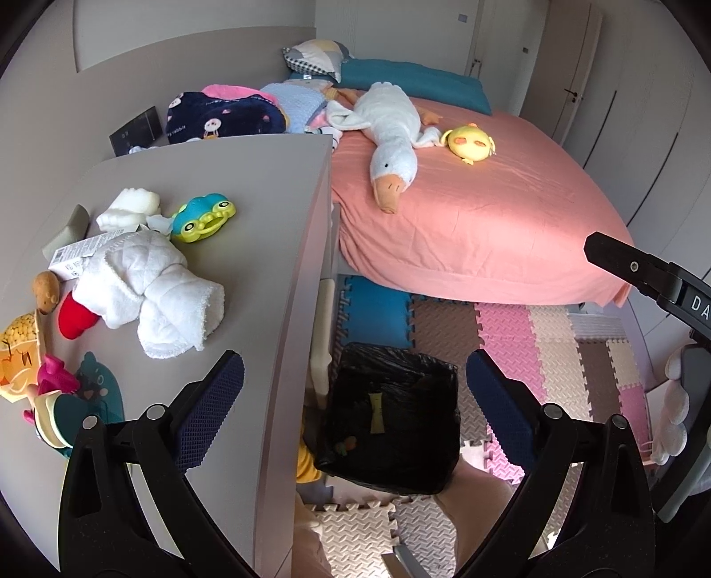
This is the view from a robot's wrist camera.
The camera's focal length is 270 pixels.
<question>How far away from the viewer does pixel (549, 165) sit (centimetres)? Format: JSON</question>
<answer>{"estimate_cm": 108.4}</answer>
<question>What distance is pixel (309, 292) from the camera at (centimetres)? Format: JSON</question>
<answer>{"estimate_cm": 27.9}</answer>
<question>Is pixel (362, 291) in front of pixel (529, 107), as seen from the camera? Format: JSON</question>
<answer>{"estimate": true}</answer>
